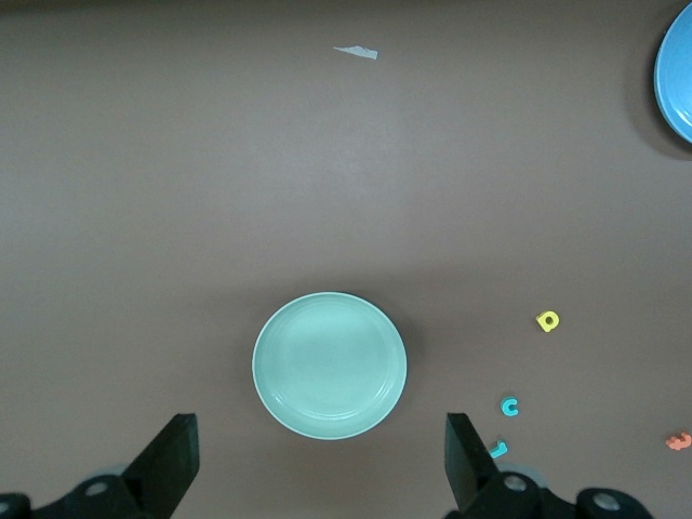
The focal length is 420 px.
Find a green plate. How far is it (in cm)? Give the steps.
Position in the image: (330, 354)
Endpoints: (276, 312), (382, 419)
Span in pixels = √((382 - 276)² + (419 - 312)²) = 151 px
Physical span ≈ 19.6 cm
Depth = focal length × physical span / span in pixels = 420 × 19.6 / 151 = 54.5 cm
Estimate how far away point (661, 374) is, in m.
0.568
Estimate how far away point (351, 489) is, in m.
0.586
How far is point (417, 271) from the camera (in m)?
0.549
